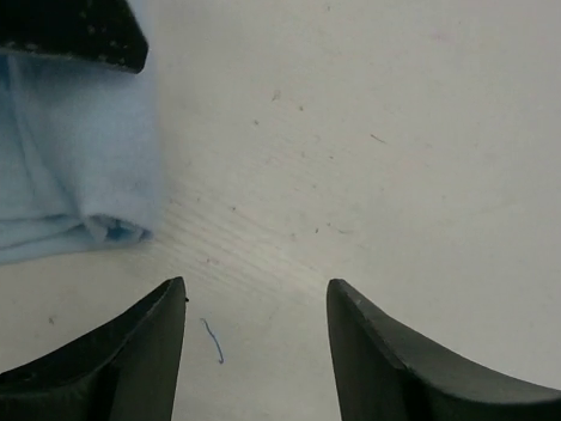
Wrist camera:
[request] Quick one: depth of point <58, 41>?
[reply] 5.8 in.
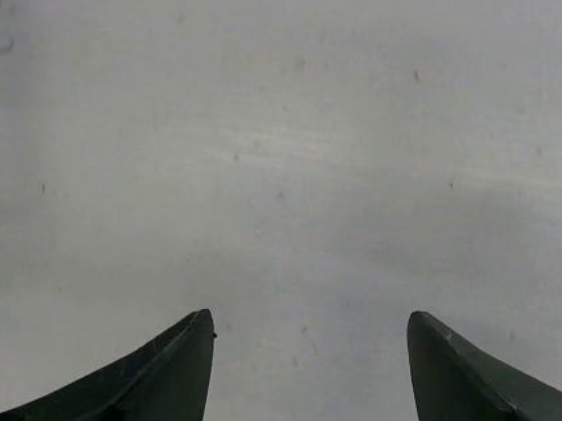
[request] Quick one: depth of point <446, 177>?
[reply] 9.6 in.
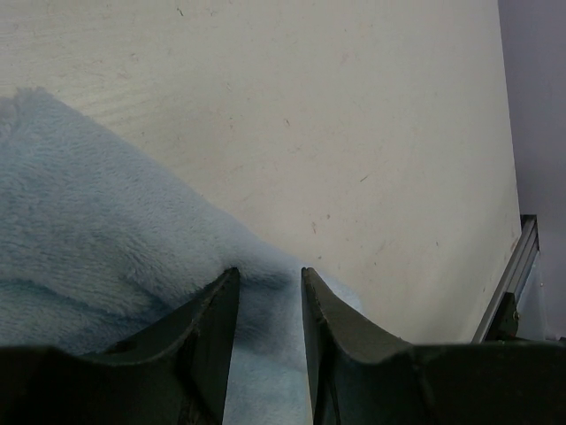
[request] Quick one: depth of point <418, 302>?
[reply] 12.6 in.
